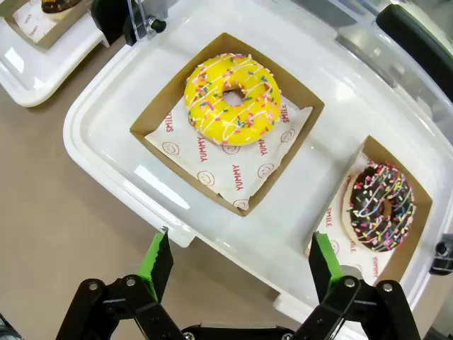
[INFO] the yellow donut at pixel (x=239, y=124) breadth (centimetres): 9.2
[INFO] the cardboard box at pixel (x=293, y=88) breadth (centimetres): 13.5
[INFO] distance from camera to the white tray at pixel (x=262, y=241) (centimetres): 24.1
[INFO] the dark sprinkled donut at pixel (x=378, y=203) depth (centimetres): 22.5
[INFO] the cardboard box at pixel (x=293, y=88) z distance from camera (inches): 10.0
